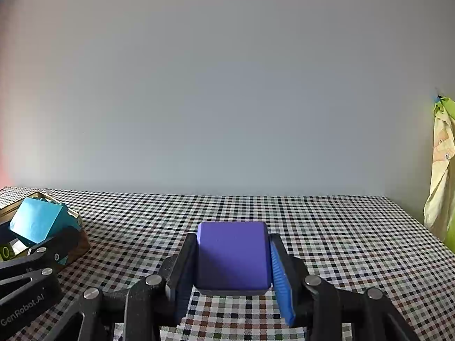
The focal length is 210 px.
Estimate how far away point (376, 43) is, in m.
0.284
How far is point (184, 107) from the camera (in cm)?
35.1
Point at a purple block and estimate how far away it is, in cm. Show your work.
Location: (233, 251)
Edges: (197, 258), (270, 258)
Span in pixels = 270 - 197 = 73 px
Real span ≈ 3.5 cm
Distance = focal length · real span / span in pixels = 210 · 3.5 / 73 = 10.1 cm
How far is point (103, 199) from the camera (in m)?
0.376
